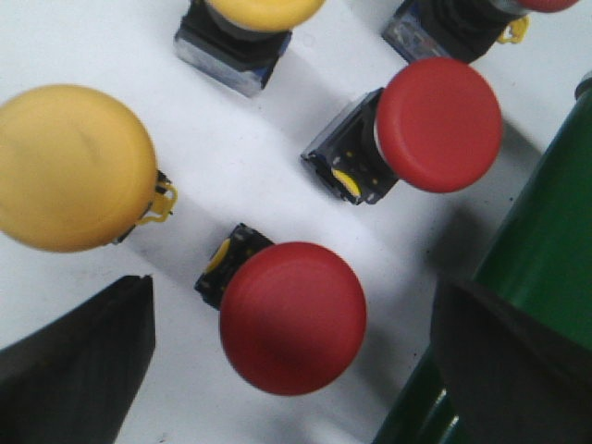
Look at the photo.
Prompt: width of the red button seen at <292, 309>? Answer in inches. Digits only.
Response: 1.5

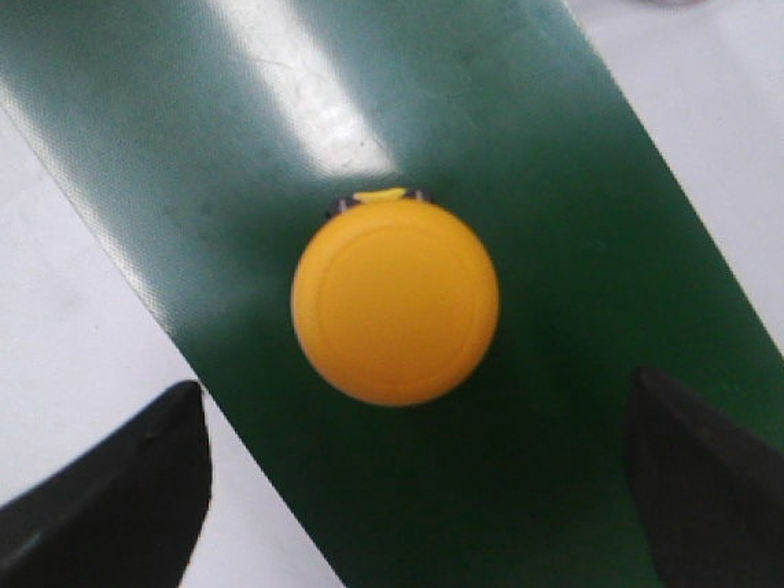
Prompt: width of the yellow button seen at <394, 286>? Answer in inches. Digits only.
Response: 1.7

